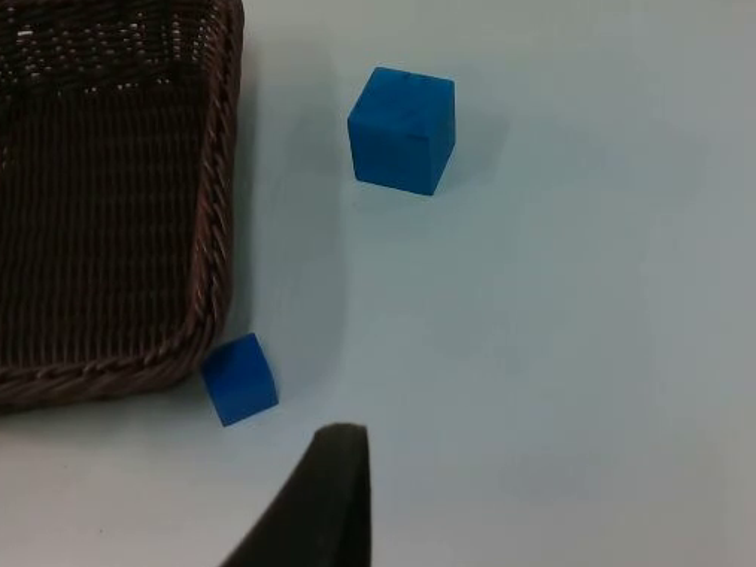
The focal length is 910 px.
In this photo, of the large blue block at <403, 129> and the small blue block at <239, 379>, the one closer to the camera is the small blue block.
